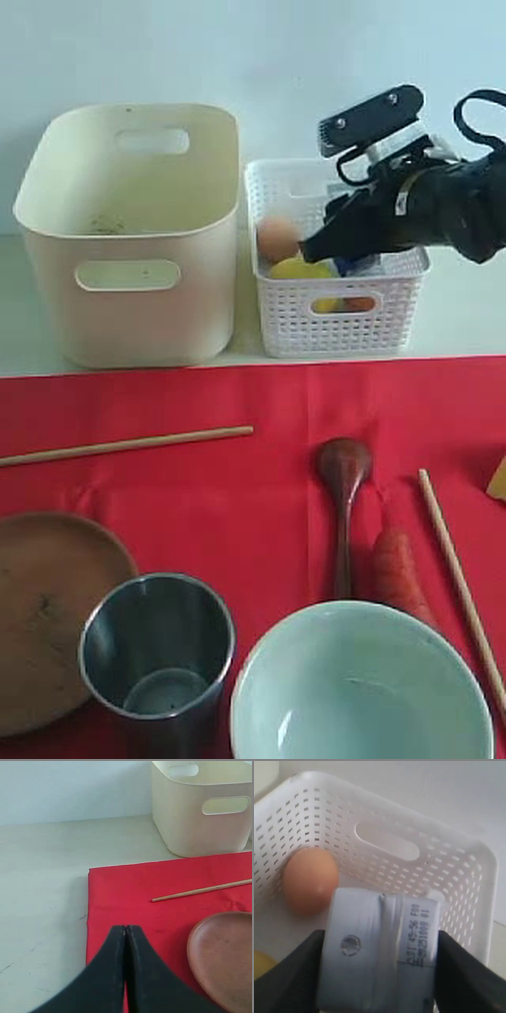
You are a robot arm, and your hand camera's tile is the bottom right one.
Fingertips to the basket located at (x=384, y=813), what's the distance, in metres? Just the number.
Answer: 0.100
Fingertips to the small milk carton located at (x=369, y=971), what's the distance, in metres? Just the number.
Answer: 0.030
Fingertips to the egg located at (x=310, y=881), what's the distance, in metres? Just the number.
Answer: 0.093
